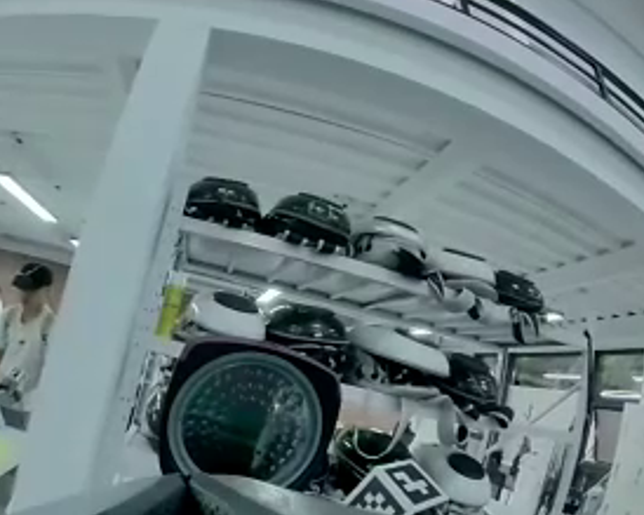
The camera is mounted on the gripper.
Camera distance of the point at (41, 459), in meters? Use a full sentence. Seen from the camera, the point at (41, 459) lies at a depth of 0.698 m.
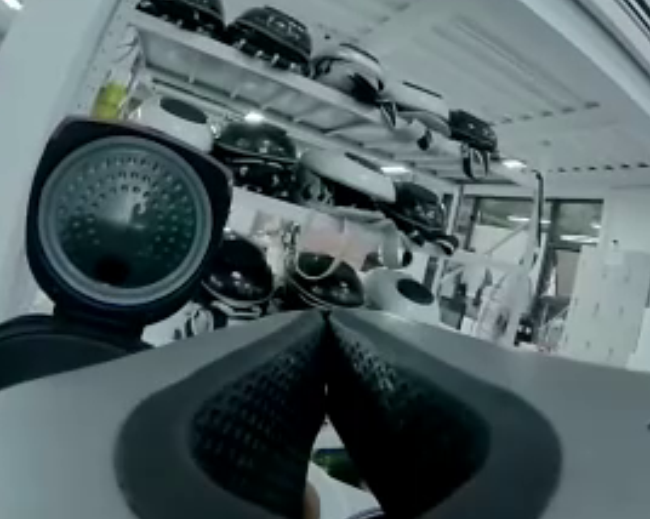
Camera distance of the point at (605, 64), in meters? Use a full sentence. Seen from the camera, the point at (605, 64) lies at a depth of 1.695 m.
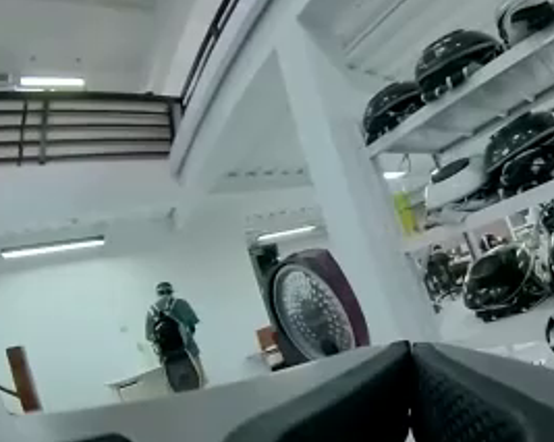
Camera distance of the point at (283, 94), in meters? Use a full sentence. Seen from the camera, the point at (283, 94) lies at a depth of 2.271 m.
